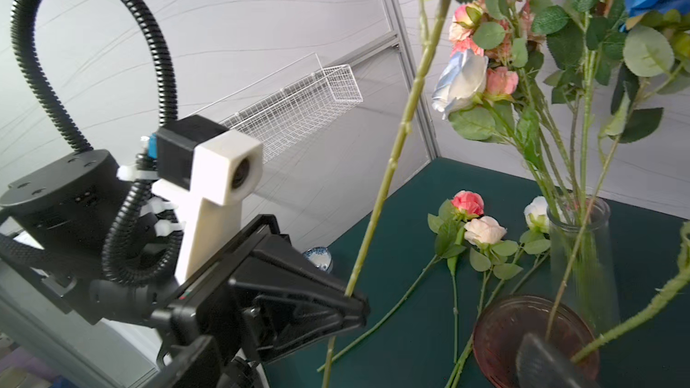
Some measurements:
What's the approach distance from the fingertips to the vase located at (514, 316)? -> 15.7cm
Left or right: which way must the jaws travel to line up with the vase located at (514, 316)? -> Right
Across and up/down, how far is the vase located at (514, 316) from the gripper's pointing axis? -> Right by 14.9cm, down by 16.3cm
